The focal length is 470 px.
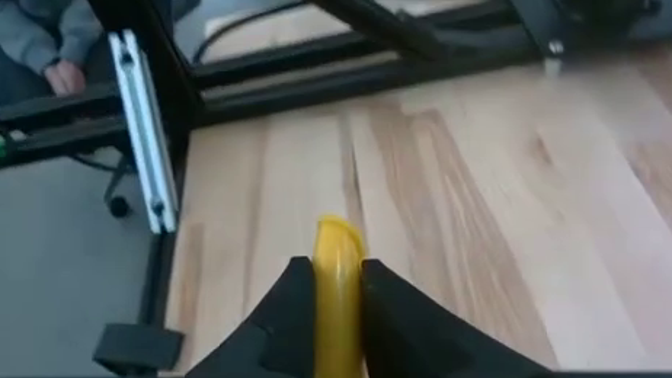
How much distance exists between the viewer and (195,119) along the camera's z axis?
0.414 m

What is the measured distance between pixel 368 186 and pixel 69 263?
1350mm

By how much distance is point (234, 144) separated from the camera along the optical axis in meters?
0.402

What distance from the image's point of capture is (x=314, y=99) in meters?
0.411

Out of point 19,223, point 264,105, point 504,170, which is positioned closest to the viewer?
point 504,170

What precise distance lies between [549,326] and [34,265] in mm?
1558

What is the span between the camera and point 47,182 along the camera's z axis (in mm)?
1617

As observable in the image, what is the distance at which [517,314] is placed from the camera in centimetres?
27.8

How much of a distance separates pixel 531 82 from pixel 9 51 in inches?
43.19

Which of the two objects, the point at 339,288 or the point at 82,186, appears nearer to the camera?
the point at 339,288

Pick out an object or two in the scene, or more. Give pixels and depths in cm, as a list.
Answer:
- yellow cap (336,311): 9.6 cm

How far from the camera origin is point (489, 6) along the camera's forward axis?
0.424 meters

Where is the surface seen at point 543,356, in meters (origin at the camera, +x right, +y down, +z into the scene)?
(0.110, 0.090, 0.262)

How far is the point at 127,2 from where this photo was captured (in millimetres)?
320

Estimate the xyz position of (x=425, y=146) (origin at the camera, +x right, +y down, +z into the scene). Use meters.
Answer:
(0.067, -0.033, 0.367)

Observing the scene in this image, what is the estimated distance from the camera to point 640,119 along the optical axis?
1.150 ft

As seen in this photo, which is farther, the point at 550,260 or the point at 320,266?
the point at 550,260

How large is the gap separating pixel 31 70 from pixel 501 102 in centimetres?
106.5
